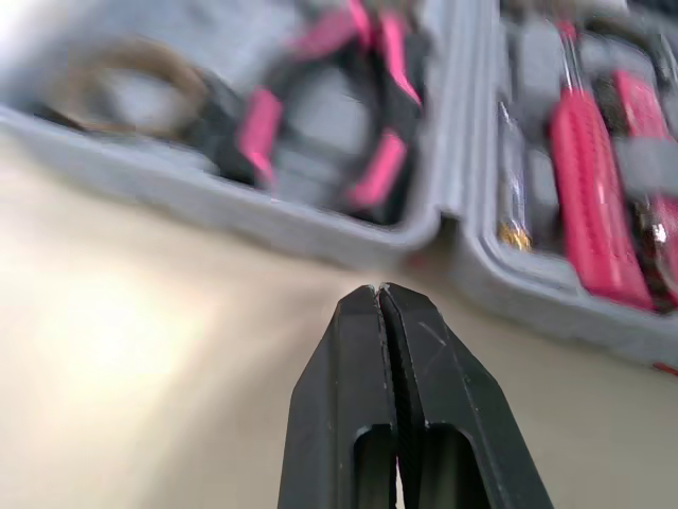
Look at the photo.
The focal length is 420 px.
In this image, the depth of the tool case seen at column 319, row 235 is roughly 10.7 cm.
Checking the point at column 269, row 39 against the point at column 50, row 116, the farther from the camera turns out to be the point at column 269, row 39.
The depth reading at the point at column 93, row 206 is 11.0 cm.
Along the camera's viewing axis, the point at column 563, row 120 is 15.6 cm out.
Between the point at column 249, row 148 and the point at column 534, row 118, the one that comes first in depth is the point at column 249, row 148.
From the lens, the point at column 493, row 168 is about 12.9 cm away.
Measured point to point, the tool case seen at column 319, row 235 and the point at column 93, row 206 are 6.2 cm apart.
